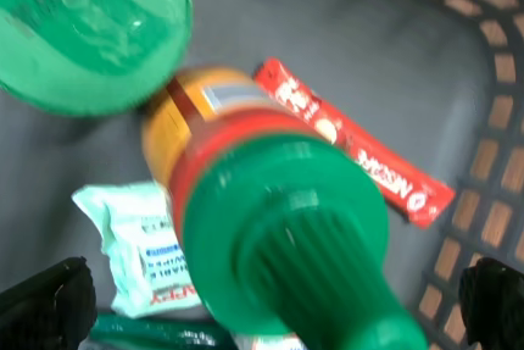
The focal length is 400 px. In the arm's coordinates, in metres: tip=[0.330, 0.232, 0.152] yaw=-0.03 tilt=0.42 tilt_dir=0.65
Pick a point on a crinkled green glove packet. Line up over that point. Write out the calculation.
Crinkled green glove packet: pixel (127, 210)
Where the gripper would land: (279, 280)
Gap right in the picture ~ -0.039 m
Gap up in the picture ~ -0.019 m, ignoring height (the point only appears above the landing spot because of the viewpoint)
Picture right, in the arm's axes = (cos(yaw), sin(yaw)) = (cos(-0.03), sin(-0.03)) = (1.000, -0.030)
Picture up, in the arm's axes = (-sin(yaw), cos(yaw)) = (0.030, 1.000)
Move = gap right * picture right + gap up * picture up = -0.039 * (1.000, -0.030) + (-0.019) * (0.030, 1.000) = (-0.040, -0.018) m
Target = tip + move = (0.330, 0.232) + (-0.040, -0.018) = (0.290, 0.214) m
Distance to move = sqrt((-0.040)**2 + (-0.018)**2) = 0.044 m
Lined up already (within 0.02 m)? 0.044 >= 0.02, so no
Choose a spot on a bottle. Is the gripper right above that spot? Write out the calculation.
Bottle: pixel (280, 217)
Where the gripper would land: (279, 280)
Gap right in the picture ~ 0.000 m
Gap up in the picture ~ 0.016 m
Picture right, in the arm's axes = (cos(yaw), sin(yaw)) = (cos(-0.03), sin(-0.03)) = (1.000, -0.030)
Picture up, in the arm's axes = (-sin(yaw), cos(yaw)) = (0.030, 1.000)
Move = gap right * picture right + gap up * picture up = 0.000 * (1.000, -0.030) + 0.016 * (0.030, 1.000) = (0.000, 0.016) m
Target = tip + move = (0.330, 0.232) + (0.000, 0.016) = (0.330, 0.248) m
Distance to move = sqrt(0.000**2 + 0.016**2) = 0.016 m
Lined up (within 0.02 m)? 0.016 < 0.02, so yes
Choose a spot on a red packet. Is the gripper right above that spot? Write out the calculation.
Red packet: pixel (419, 194)
Where the gripper would land: (279, 280)
Gap right in the picture ~ 0.136 m
Gap up in the picture ~ -0.032 m, ignoring height (the point only appears above the landing spot because of the viewpoint)
Picture right, in the arm's axes = (cos(yaw), sin(yaw)) = (cos(-0.03), sin(-0.03)) = (1.000, -0.030)
Picture up, in the arm's axes = (-sin(yaw), cos(yaw)) = (0.030, 1.000)
Move = gap right * picture right + gap up * picture up = 0.136 * (1.000, -0.030) + (-0.032) * (0.030, 1.000) = (0.135, -0.036) m
Target = tip + move = (0.330, 0.232) + (0.135, -0.036) = (0.465, 0.196) m
Distance to move = sqrt(0.135**2 + (-0.036)**2) = 0.140 m
Lined up (within 0.02 m)? 0.140 >= 0.02, so no
